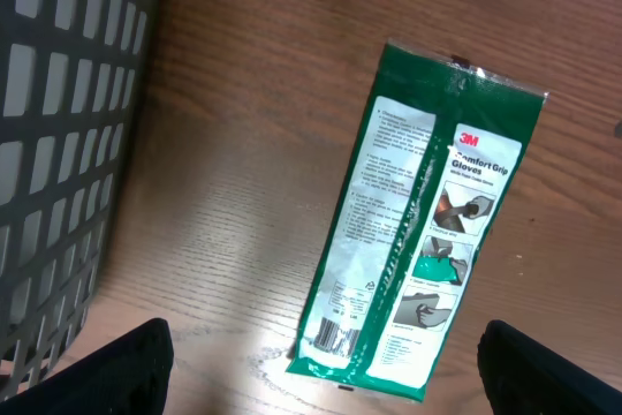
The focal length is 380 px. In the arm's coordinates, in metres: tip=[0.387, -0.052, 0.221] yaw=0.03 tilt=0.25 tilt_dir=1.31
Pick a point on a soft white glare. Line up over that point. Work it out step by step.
Soft white glare: at (258, 345)
Where the gripper would land: (302, 188)
Error right in the image ≈ -0.042 m
Error up in the image ≈ -0.151 m
Image right, in the arm's axes = (cos(yaw), sin(yaw)) = (cos(0.03), sin(0.03)) = (1.000, 0.030)
Image up, in the arm's axes = (-sin(yaw), cos(yaw)) = (-0.030, 1.000)
Move = error right × image right + error up × image up = -0.042 × (1.000, 0.030) + (-0.151) × (-0.030, 1.000) = (-0.037, -0.152) m
Goal = tip + move = (0.387, -0.052) + (-0.037, -0.152) = (0.350, -0.204) m
Length of the move = √((-0.037)² + (-0.152)²) = 0.156 m
Lined up already (within 0.02 m)? 0.156 ≥ 0.02, so no
